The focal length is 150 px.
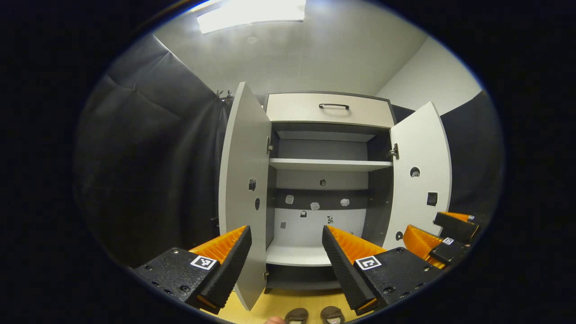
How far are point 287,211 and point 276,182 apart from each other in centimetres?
18.3

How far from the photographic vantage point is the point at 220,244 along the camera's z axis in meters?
0.099

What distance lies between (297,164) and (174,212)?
0.581 m

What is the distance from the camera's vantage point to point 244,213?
32.1 centimetres

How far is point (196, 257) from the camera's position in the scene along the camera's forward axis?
6.3 cm

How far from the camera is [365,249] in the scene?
84mm

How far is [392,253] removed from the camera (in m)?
0.061

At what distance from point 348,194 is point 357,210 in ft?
0.396

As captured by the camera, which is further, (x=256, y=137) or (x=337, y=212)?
(x=337, y=212)

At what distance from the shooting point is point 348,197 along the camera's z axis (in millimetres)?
687

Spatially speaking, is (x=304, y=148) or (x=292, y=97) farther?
(x=304, y=148)

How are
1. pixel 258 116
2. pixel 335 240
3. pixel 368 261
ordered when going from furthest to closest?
1. pixel 258 116
2. pixel 335 240
3. pixel 368 261

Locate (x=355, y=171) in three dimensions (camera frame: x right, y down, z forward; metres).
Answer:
(0.341, 0.045, 0.665)

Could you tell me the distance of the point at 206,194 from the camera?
73.7 centimetres

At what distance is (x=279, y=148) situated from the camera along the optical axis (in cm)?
73.8

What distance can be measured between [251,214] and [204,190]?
0.517 meters

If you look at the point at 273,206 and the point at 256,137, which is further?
the point at 273,206

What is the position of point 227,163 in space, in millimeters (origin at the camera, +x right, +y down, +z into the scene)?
(-112, -1, 250)

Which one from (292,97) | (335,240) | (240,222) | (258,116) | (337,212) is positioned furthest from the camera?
(337,212)

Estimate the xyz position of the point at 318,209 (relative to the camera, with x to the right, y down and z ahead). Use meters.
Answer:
(0.157, 0.264, 0.696)

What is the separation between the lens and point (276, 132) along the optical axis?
0.640m

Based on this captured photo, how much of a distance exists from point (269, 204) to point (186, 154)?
50.3 cm

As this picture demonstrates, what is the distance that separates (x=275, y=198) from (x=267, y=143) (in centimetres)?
34.8
